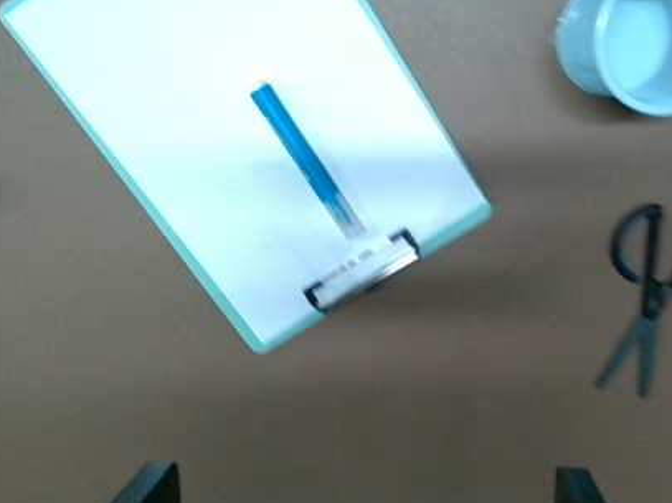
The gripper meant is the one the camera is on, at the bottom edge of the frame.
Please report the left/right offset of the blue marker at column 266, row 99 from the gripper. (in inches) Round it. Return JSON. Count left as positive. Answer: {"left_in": 4}
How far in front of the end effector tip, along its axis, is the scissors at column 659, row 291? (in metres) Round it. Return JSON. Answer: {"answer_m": 0.34}
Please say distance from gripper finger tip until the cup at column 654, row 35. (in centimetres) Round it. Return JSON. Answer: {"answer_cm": 40}
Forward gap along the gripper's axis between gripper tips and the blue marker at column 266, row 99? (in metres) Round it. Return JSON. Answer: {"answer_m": 0.30}
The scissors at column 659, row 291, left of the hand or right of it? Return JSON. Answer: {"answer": "right"}
